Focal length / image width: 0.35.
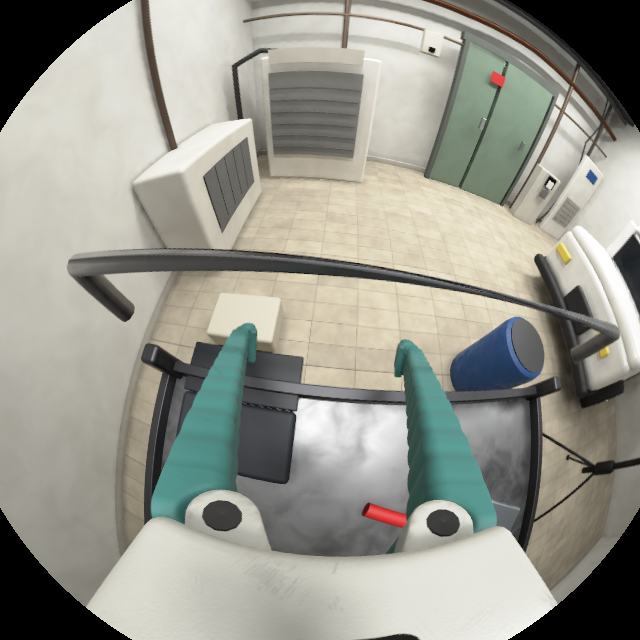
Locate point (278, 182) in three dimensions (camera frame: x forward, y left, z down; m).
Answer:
(2.294, 0.496, -1.643)

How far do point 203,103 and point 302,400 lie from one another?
8.072 feet

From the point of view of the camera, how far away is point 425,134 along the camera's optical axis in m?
2.239

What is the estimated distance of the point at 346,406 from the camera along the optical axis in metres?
0.354

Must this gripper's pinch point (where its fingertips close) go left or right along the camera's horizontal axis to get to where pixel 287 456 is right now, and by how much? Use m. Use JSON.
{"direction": "left", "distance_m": 0.057}

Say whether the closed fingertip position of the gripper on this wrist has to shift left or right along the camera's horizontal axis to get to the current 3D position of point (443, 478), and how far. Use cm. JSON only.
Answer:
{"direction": "right", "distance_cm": 3.2}

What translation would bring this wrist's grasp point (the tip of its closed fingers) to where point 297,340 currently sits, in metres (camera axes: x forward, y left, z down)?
(1.093, 0.150, 0.090)

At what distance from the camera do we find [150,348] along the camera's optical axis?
0.926 ft

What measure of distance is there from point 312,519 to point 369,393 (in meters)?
0.237

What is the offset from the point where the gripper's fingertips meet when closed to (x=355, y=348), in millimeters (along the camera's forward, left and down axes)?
(1081, -213, 140)

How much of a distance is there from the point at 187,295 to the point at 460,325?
6.965ft

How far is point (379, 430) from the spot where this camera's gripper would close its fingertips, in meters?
0.176

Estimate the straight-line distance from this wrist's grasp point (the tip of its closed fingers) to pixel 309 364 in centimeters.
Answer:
105.2

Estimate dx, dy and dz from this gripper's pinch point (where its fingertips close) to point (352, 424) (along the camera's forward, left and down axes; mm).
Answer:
(39, -45, 134)

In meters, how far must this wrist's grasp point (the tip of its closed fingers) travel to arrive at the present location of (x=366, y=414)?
0.146

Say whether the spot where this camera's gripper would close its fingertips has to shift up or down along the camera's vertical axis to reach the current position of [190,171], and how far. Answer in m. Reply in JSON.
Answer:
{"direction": "up", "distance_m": 0.877}

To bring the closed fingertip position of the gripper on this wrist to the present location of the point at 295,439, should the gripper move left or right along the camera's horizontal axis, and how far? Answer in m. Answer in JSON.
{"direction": "left", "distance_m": 0.049}

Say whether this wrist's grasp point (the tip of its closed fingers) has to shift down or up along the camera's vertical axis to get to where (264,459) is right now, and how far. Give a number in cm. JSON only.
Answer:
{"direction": "down", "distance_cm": 16.8}

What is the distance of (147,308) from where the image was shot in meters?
1.288

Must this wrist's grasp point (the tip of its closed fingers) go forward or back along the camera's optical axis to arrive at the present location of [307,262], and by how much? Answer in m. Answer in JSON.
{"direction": "back", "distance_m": 0.151}
